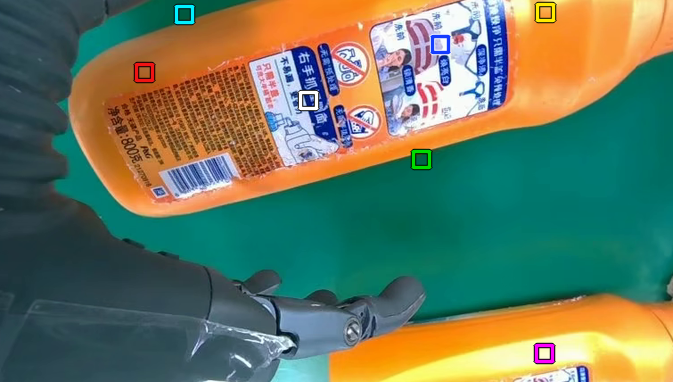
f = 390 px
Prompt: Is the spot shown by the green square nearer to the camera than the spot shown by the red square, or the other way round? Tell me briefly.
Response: Going with the spot shown by the red square.

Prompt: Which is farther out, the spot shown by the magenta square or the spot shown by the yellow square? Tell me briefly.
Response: The spot shown by the magenta square is the more distant one.

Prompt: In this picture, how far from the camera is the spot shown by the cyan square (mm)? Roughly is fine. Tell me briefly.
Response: It's about 197mm away.

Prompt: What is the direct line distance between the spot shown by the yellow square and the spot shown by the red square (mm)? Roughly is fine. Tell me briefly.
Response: Around 167mm, point to point.

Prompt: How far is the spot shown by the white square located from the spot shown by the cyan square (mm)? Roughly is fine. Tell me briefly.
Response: Approximately 90mm.

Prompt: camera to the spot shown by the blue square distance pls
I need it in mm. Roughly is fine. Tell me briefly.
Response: That's 161mm.

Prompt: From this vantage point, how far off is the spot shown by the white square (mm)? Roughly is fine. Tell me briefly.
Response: 165mm from the camera.

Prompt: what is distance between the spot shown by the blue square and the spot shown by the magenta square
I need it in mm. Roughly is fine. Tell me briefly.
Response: Approximately 200mm.

